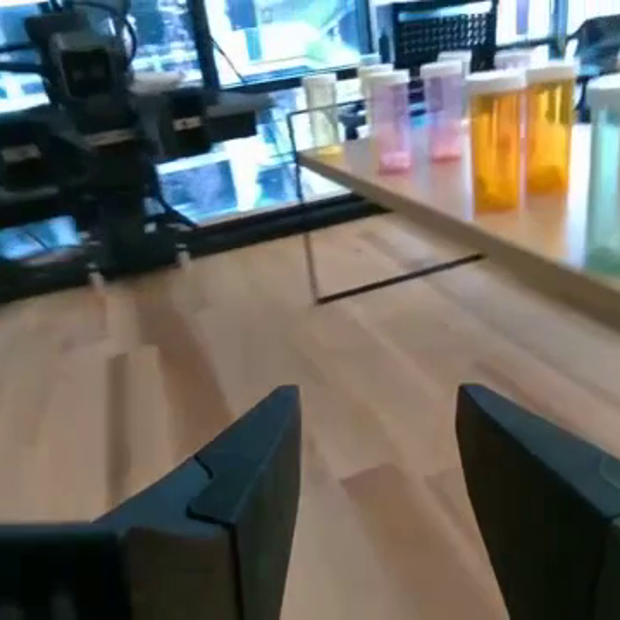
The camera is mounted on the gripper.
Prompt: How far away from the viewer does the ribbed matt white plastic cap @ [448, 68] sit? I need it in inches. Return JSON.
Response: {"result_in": 13.8}

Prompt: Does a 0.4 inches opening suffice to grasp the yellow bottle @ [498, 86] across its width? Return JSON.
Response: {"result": false}

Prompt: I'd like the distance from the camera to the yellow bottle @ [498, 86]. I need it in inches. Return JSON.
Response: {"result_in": 9.4}

